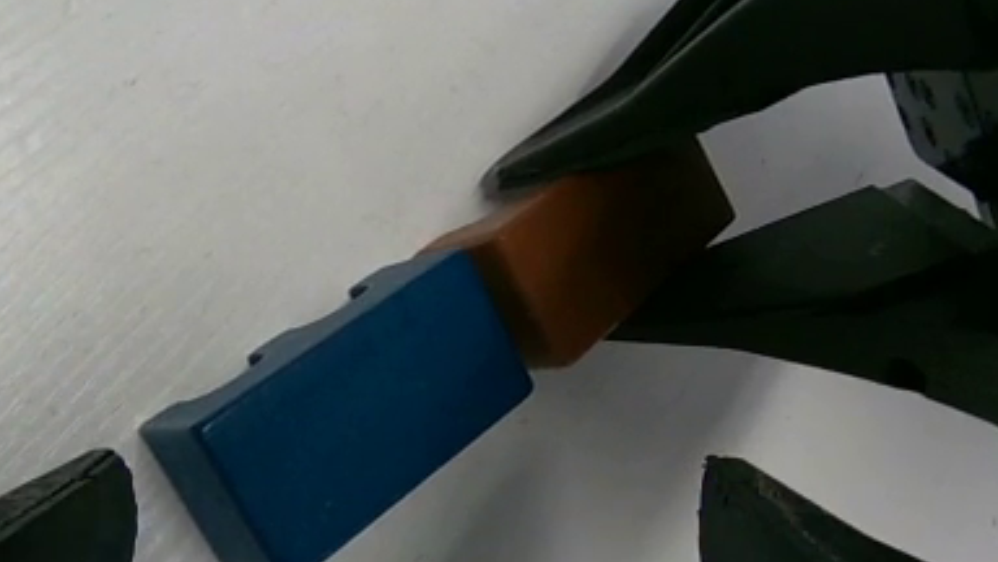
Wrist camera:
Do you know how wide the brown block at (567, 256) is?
2.9 centimeters
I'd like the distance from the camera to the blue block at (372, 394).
16.9 centimeters
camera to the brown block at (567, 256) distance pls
19.3 centimeters
